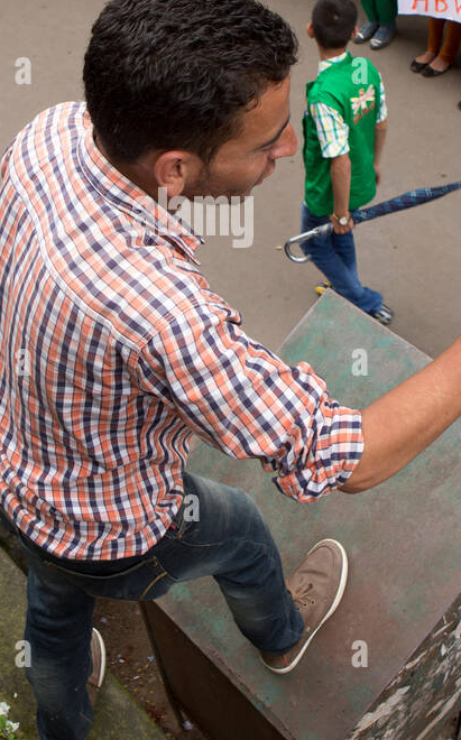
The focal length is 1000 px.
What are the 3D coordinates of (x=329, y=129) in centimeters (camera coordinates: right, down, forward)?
(42, -102, 415)

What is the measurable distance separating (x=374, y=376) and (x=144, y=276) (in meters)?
1.42

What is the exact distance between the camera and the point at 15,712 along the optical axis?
3216 mm

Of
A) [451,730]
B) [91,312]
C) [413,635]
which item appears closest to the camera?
[91,312]

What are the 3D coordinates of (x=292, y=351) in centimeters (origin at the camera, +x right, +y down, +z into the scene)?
(20, -6, 321)

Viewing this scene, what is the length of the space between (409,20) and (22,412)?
19.3 feet

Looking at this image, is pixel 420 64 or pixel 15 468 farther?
pixel 420 64

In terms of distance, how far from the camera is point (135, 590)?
2.41 m

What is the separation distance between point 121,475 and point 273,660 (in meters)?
0.89

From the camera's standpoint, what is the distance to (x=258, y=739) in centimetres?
289

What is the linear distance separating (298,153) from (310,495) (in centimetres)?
465

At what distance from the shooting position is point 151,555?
2.33m

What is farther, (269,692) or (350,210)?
(350,210)

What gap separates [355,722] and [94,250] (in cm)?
146

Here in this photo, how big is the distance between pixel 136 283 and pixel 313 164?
2.83 metres

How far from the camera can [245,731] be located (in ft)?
9.76

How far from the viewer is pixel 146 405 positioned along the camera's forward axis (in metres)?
1.98

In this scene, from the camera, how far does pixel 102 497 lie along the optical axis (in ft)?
7.05

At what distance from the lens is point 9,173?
2.06 meters

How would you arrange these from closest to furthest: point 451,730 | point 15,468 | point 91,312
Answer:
1. point 91,312
2. point 15,468
3. point 451,730

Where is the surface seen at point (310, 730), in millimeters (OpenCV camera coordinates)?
(197, 898, 2613)

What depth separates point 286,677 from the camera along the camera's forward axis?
2.74m

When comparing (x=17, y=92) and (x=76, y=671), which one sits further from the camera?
(x=17, y=92)
